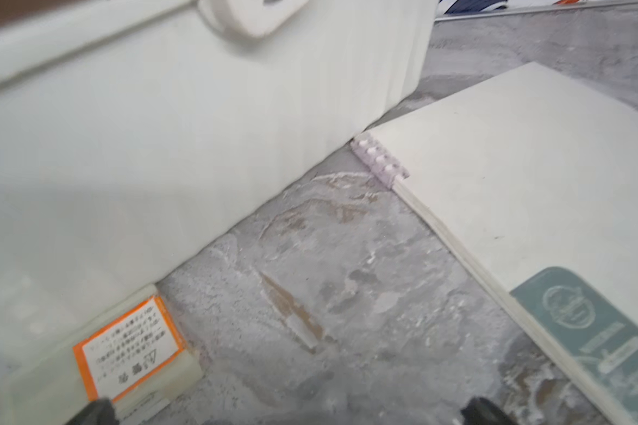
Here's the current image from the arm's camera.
Input: Rotate the picture 90 degrees clockwise: which edge, top or bottom, is the orange label @ 127,352 now closer to?
Output: Top.
Input: Sweeping sideways from the photo's centre, which direction gets you to the brown-lidded white box @ 116,132 before you hit the edge, right or left?
Output: Left.
